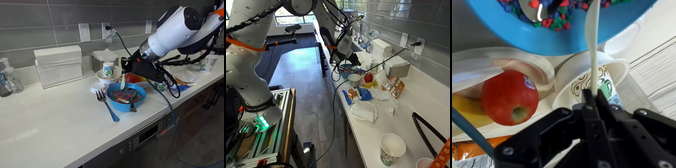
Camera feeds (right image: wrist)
- Quick one: depth of the apple @ (510, 98)? Tell me briefly.
- From the viewpoint of this photo, the apple @ (510, 98) is 8.2 inches away.
- Quick one: depth of the cream plastic spoon @ (591, 39)? Tell me briefly.
- From the viewpoint of this photo, the cream plastic spoon @ (591, 39) is 5.9 inches away.
- Quick one: depth of point (659, 15)? Tell me briefly.
- From the viewpoint of this photo, point (659, 15) is 12.2 inches away.
- Quick one: depth of point (655, 141)? Tell me briefly.
- From the viewpoint of this photo, point (655, 141) is 3.4 inches away.
- Quick one: depth of point (475, 64)? Tell me briefly.
- From the viewpoint of this photo, point (475, 64) is 6.1 inches away.
